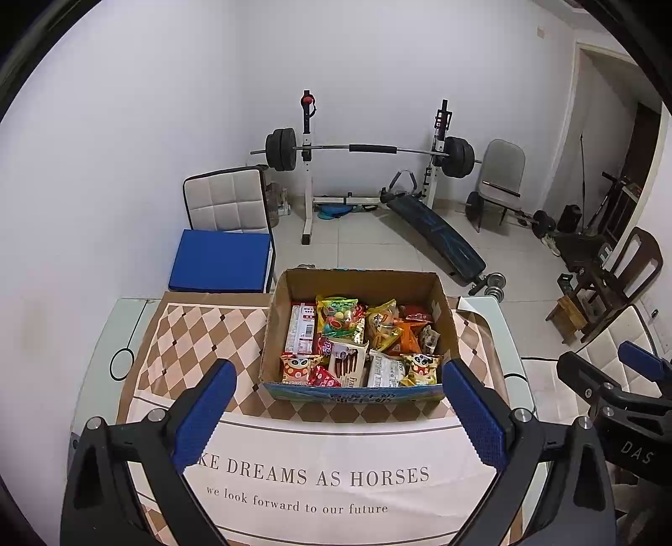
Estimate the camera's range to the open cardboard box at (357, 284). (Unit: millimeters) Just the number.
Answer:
554
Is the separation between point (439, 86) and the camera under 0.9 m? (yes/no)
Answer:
No
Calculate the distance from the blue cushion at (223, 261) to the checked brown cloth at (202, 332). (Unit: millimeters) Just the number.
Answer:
523
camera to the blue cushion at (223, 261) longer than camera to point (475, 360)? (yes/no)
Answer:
Yes
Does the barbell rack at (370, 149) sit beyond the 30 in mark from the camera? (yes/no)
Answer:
Yes
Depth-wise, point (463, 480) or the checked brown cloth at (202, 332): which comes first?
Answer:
point (463, 480)
